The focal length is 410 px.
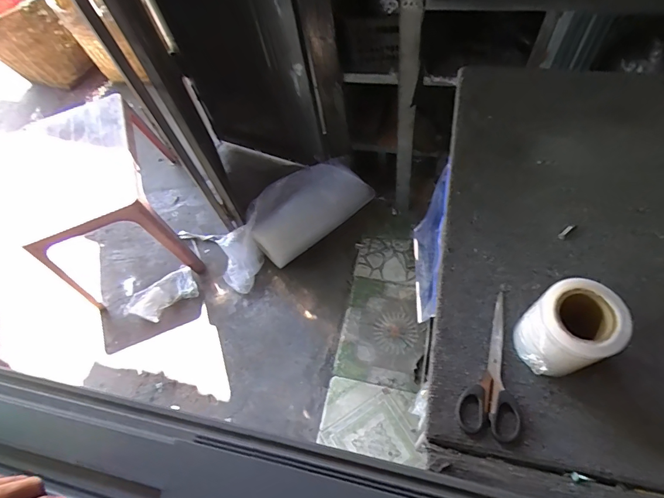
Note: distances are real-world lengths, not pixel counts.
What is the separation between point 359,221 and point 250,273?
0.51 metres

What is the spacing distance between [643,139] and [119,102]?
1482 mm

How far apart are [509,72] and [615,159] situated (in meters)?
0.22

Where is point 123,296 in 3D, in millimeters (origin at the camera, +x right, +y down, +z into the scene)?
(-826, 187, 1641)

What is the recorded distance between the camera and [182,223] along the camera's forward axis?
1828 millimetres

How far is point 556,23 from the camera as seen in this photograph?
1106 mm

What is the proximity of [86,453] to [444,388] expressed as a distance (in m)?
0.40

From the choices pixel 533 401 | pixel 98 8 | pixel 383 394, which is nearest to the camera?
pixel 533 401

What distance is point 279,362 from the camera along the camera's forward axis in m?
1.53

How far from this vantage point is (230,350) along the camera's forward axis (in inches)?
61.71

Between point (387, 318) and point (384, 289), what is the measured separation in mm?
130

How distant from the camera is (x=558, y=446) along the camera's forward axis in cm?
44.3

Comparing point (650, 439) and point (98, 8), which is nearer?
point (650, 439)

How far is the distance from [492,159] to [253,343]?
1.19 m

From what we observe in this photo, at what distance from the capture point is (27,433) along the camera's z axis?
0.45m

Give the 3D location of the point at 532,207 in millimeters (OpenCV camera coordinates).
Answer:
(281, -59, 580)

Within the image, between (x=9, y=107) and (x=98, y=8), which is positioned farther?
(x=9, y=107)

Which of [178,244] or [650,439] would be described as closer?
[650,439]

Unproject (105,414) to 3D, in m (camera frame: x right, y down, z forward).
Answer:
(-0.255, 0.186, 0.465)

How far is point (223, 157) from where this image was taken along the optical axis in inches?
78.38

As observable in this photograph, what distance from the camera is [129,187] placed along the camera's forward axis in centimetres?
144.1

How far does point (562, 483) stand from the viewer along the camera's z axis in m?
0.43

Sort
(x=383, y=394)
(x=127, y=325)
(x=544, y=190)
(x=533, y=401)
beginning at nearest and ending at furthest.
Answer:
(x=533, y=401), (x=544, y=190), (x=383, y=394), (x=127, y=325)
